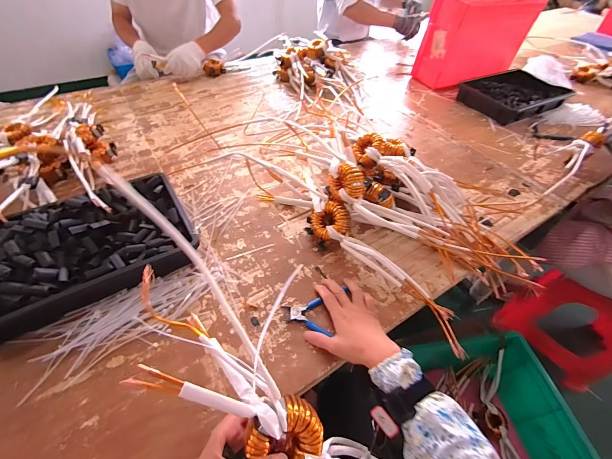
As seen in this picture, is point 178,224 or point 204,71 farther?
point 204,71

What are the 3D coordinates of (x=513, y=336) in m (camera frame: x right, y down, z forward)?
(0.606, 0.313, 0.866)

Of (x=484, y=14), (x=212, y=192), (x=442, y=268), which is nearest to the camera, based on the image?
(x=442, y=268)

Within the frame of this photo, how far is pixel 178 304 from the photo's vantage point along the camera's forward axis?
1.660ft

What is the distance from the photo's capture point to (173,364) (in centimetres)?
44.3

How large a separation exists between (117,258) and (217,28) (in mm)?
1002

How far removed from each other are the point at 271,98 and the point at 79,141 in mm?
577

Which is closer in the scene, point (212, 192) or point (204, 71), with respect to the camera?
point (212, 192)

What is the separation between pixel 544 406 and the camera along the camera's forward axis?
77.6 cm

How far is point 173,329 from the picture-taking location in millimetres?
475

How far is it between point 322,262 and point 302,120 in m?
0.55

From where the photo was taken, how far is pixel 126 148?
0.80 meters

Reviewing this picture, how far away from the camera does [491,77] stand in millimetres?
1132

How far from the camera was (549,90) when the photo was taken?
1.09 m

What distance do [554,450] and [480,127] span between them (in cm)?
92.0

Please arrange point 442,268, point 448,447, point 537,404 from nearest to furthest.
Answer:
point 448,447
point 442,268
point 537,404

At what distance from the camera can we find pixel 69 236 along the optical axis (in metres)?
0.50

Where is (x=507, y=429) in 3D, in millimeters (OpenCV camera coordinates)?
(576, 570, 843)

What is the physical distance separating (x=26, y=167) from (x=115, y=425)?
23.67 inches

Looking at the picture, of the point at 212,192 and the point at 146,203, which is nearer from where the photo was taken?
the point at 146,203

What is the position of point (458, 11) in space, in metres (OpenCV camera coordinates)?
(0.485, -0.695, 0.944)

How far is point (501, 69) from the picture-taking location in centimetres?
115.1

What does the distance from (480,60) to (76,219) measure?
1.33 meters
